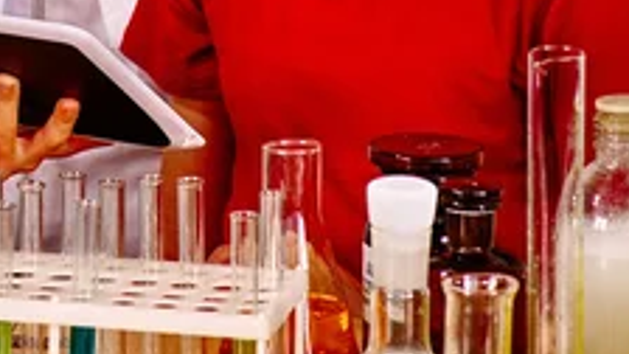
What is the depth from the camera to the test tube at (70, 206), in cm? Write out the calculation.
Edge pixels: (71, 169), (71, 252)
Real size across the line of sight ≈ 4.3 cm
Size in pixels = 252 − 169 = 83 px
Focal length ≈ 4410 px
Depth = focal length × real size / size in pixels = 4410 × 4.3 / 83 = 228.5 cm
